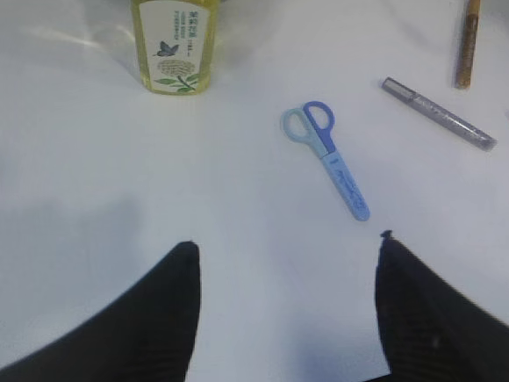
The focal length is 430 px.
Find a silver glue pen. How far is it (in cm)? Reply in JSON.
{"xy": [433, 111], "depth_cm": 43.8}
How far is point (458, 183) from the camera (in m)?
0.426
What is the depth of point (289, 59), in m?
0.431
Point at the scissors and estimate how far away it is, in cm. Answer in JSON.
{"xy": [317, 137], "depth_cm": 40.2}
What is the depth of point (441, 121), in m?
0.441
